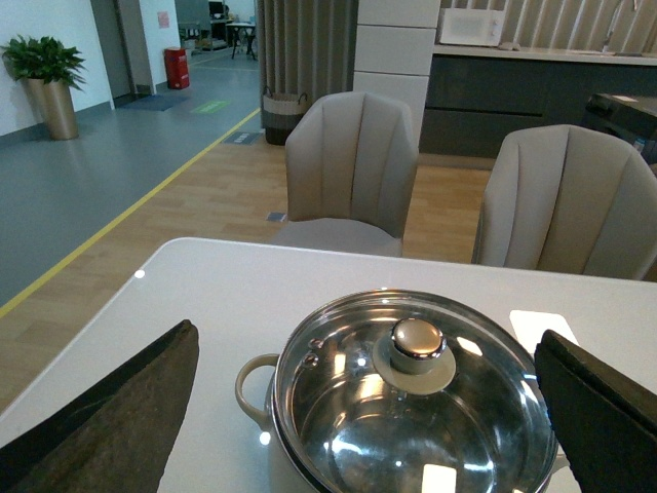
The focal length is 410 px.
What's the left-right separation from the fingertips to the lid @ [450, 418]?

Around 11.4 cm to the right.

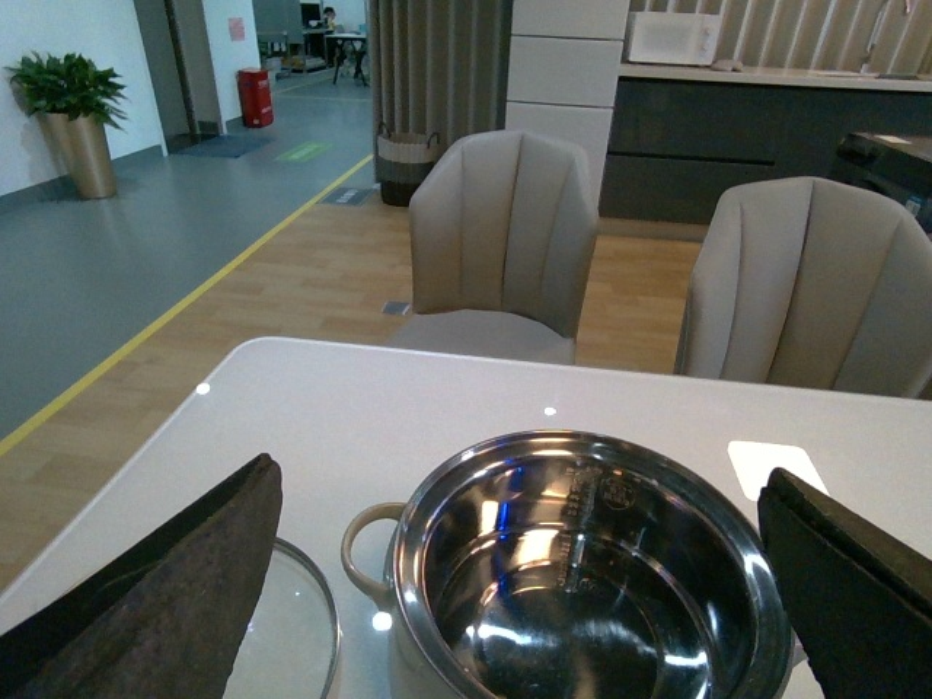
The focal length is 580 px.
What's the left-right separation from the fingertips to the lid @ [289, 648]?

Around 14.3 cm to the left.

